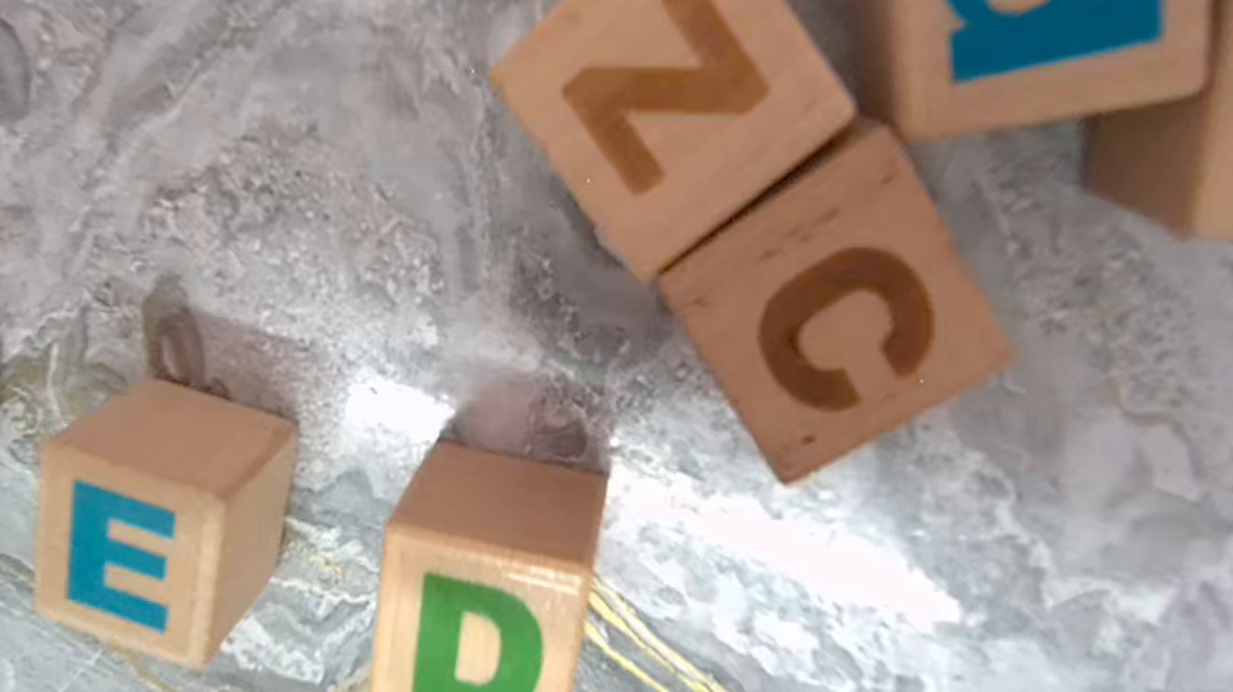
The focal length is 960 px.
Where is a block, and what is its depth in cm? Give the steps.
Location: (835, 314)
Edge pixels: (769, 197), (907, 422)
Size in pixels = √((907 - 769)² + (422 - 197)²) = 264 px
Real size ≈ 3.0 cm
Depth = focal length · real size / size in pixels = 960 · 3.0 / 264 = 10.9 cm
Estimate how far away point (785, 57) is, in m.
0.103
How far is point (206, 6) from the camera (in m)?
0.143
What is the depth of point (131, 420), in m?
0.150
